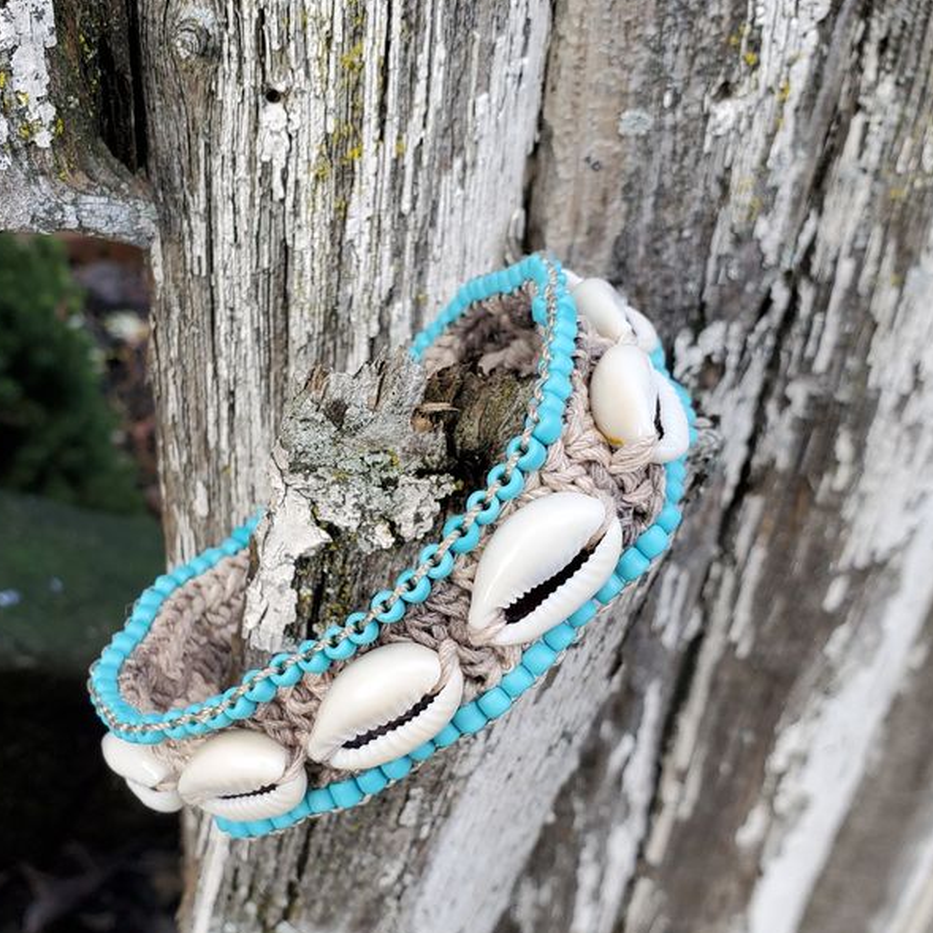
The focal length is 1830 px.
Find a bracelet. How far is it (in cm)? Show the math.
Position in the image: (431, 607)
Edges: (156, 807), (664, 365)
Apparent span = √((664 - 156)² + (807 - 365)²) = 673 px
True span ≈ 6.6 cm
Depth = focal length × true span / apparent span = 1830 × 6.6 / 673 = 17.9 cm
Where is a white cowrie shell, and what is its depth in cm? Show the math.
Position in the image: (544, 566)
Edges: (474, 631), (604, 507)
Apparent span = √((604 - 474)² + (631 - 507)²) = 180 px
True span ≈ 1.7 cm
Depth = focal length × true span / apparent span = 1830 × 1.7 / 180 = 17.3 cm
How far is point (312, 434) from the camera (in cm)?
17.4
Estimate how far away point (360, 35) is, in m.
0.187
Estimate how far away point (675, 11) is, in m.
0.195
